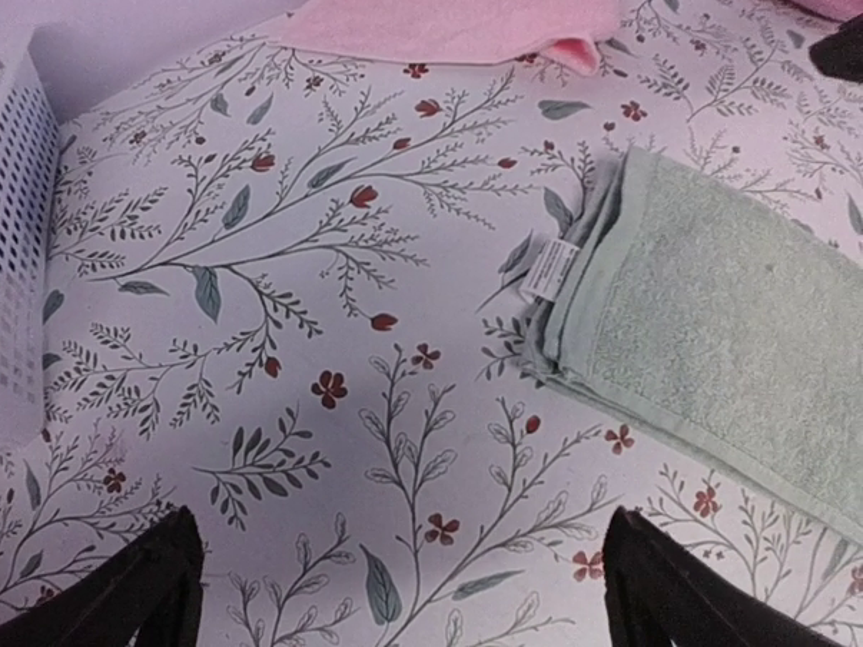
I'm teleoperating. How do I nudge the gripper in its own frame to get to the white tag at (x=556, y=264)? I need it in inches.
right: 2.8 inches; up: 0.2 inches; forward: 5.7 inches
